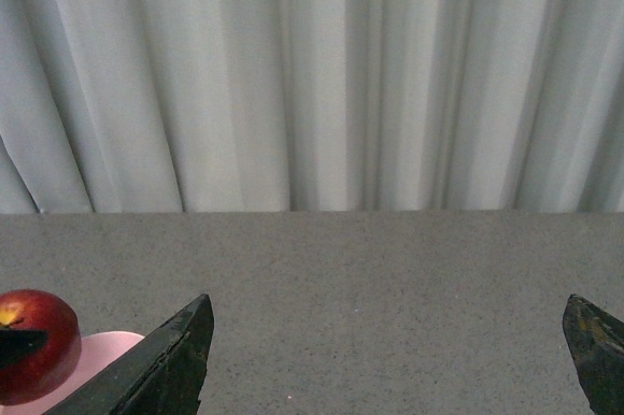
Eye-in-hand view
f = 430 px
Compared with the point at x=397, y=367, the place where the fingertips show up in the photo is higher.
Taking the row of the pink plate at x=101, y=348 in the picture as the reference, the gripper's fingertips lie above it.
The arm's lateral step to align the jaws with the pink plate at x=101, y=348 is 23.9 cm to the left.
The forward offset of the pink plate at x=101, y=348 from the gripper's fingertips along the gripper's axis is 20.5 cm.
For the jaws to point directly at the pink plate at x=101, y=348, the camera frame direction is down.
